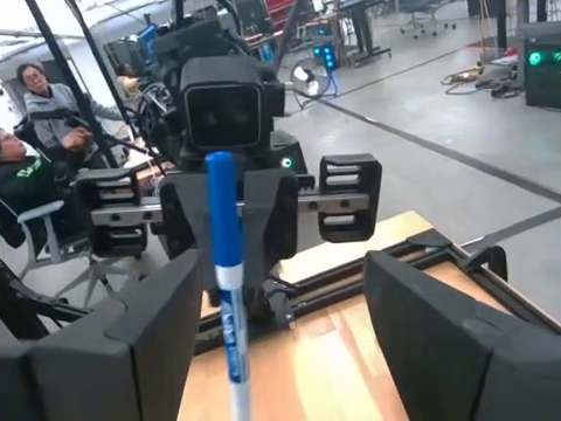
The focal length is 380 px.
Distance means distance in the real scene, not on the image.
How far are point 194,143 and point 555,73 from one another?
3.360 metres

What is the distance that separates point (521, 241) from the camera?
72.41 inches

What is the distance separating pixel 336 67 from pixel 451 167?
3300 mm

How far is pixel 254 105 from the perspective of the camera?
242 mm

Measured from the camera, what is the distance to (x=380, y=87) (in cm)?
476.4

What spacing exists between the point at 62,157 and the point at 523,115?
3156mm

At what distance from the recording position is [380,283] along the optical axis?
97 mm

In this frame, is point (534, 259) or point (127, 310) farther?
point (534, 259)

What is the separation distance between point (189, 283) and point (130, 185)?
191 mm

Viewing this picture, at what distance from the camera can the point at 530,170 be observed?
7.633ft

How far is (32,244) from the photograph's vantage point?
6.044ft

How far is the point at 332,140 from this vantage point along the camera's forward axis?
364.6cm

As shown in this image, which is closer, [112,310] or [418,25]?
[112,310]

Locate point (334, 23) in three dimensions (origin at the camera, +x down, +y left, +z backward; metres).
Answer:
(-2.492, -0.717, -5.131)

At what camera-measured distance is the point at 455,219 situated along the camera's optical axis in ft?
6.946

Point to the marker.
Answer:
(223, 253)

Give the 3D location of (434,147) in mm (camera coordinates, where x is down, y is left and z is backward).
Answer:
(-468, -1141, -2940)

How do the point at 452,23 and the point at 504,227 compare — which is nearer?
the point at 504,227
